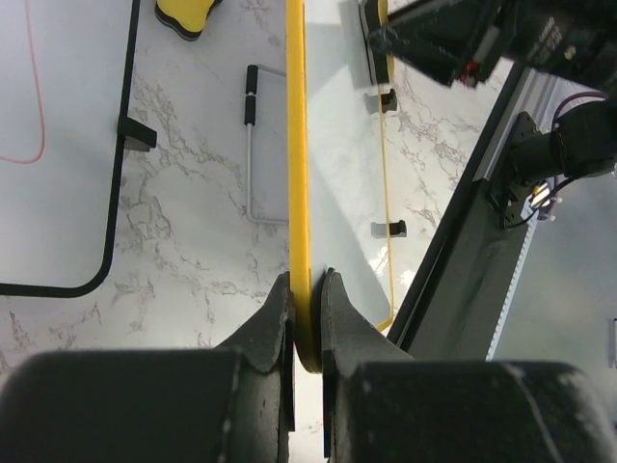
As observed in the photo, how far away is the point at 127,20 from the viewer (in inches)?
10.68

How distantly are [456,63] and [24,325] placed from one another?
355 millimetres

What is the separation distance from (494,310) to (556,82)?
48.4 centimetres

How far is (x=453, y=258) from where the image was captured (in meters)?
0.466

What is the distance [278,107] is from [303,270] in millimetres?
276

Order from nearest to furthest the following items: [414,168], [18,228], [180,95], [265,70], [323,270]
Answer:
[323,270] → [18,228] → [180,95] → [265,70] → [414,168]

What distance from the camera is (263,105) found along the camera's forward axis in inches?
14.18

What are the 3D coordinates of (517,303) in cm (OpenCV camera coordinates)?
(28.3, 9.8, 52.2)

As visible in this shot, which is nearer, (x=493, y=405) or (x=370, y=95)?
(x=493, y=405)

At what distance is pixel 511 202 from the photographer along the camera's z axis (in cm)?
53.9

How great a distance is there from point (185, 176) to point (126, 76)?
0.083 meters

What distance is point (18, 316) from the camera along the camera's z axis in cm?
24.0

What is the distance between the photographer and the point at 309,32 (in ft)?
0.509

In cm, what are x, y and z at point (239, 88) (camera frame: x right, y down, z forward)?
(-6.9, -13.4, 35.0)

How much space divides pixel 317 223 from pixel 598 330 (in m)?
0.705

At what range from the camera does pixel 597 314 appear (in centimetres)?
64.1

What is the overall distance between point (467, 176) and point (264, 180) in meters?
0.312

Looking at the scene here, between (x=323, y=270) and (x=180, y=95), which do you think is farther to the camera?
(x=180, y=95)

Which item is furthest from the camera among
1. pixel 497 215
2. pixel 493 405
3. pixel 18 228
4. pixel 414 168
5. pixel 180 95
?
pixel 497 215

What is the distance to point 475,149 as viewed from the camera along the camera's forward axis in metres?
0.545

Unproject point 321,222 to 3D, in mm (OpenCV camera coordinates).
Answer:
(3, -4, 152)

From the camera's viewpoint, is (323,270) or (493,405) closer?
(493,405)

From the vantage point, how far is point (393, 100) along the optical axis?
425 mm
